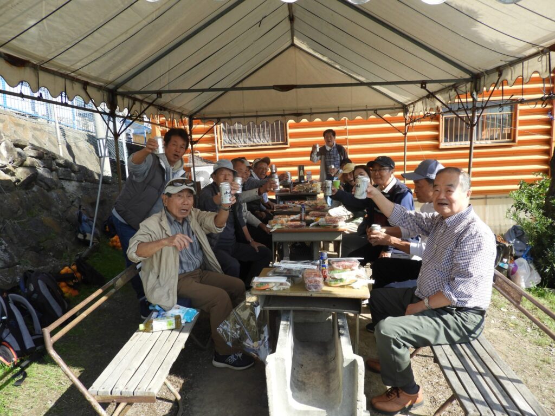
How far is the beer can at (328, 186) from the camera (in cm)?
338.0
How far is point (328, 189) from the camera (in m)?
3.347
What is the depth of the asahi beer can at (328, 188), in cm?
338.0
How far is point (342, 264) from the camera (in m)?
2.105
